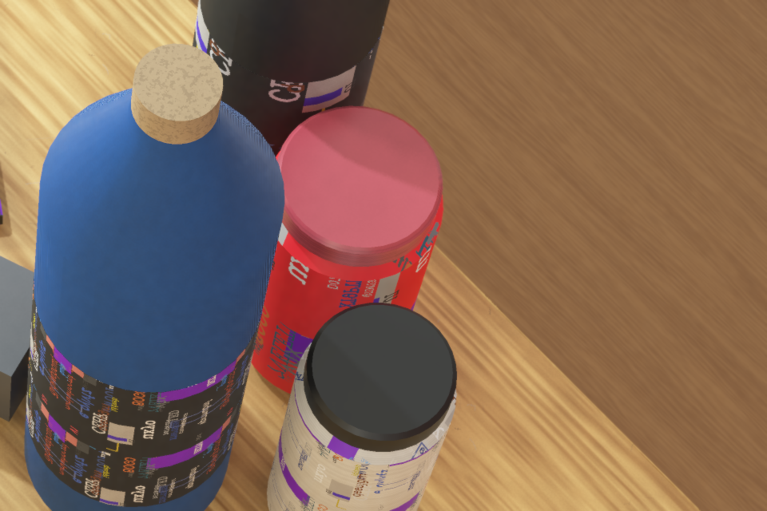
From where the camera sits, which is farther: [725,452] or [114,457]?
[725,452]

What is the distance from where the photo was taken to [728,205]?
2412 mm

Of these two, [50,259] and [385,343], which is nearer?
[50,259]

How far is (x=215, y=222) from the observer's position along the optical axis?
3.301ft

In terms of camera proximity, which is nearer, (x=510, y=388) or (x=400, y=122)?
(x=400, y=122)

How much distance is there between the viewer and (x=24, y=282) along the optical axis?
122.0 centimetres

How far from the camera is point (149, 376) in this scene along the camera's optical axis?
1074mm

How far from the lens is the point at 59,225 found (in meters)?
1.020

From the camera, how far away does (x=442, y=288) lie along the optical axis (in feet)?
4.259

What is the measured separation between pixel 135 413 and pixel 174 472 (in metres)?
0.066

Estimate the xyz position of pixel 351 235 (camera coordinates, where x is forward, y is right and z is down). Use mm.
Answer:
(1142, -13, -8)

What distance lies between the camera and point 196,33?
1.192 meters

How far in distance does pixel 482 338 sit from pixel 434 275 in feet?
0.123

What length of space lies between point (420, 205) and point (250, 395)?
155mm

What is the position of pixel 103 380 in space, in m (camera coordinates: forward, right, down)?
(1.084, -0.105, 0.047)

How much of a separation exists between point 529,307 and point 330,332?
122.4cm

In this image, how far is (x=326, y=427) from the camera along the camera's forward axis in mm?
1121

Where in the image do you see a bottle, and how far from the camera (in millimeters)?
[148,291], 1016 millimeters
